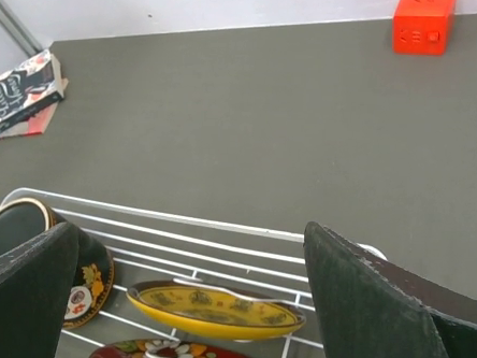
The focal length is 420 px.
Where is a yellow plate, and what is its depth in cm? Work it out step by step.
Position in the image: (261, 321)
Edge pixels: (126, 293), (292, 331)
Size in the image = √((292 - 126)² + (331 - 293)²) = 170 px
Actual size ≈ 13.3 cm
Distance = focal length × actual size / size in the image = 420 × 13.3 / 170 = 32.9 cm
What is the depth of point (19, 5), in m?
0.853
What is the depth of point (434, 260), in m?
0.385
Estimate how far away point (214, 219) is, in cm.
49.6
